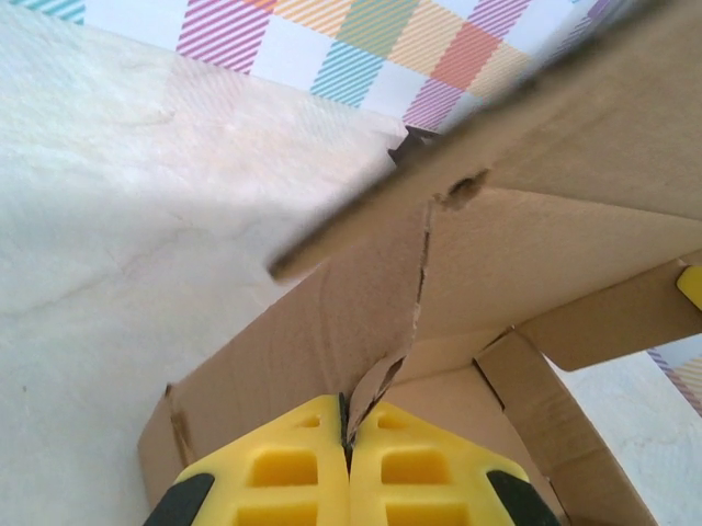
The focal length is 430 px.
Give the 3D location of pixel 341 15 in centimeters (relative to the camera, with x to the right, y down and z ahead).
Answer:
(-0.4, -29.9, 51.3)

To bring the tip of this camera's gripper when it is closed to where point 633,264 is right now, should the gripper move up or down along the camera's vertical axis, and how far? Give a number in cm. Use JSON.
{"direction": "up", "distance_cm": 3.5}

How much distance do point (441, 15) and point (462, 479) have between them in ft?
2.077

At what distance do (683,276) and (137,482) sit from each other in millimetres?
319

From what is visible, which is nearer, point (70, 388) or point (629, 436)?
point (70, 388)

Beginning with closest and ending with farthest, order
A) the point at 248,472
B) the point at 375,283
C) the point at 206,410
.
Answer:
the point at 248,472 → the point at 375,283 → the point at 206,410

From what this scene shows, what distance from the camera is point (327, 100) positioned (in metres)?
0.593

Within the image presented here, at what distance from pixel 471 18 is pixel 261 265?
0.491 m

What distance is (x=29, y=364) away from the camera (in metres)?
0.207

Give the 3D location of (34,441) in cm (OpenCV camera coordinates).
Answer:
(-13.8, 7.9, 18.9)

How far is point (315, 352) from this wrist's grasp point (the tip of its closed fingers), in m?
0.027

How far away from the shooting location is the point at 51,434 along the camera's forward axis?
7.62 inches

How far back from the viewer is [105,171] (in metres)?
0.311

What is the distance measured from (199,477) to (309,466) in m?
0.017

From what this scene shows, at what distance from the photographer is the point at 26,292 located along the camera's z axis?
229mm

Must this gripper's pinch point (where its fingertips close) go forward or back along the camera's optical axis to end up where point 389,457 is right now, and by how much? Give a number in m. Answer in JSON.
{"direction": "back", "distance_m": 0.024}

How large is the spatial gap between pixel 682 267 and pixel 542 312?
86mm

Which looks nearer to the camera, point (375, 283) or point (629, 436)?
point (375, 283)

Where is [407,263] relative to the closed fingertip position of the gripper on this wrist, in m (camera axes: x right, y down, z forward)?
(0.013, -0.035, 0.000)

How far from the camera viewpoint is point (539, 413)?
31.7cm

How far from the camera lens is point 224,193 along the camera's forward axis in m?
0.361

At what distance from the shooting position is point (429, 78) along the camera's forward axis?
64.4 cm

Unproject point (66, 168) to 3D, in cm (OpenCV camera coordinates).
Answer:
(-19.3, -6.7, 29.5)

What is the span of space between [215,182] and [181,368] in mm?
177

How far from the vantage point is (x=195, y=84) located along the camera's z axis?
450 mm

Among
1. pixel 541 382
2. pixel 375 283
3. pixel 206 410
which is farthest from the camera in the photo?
pixel 541 382

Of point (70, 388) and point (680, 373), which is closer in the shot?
point (70, 388)
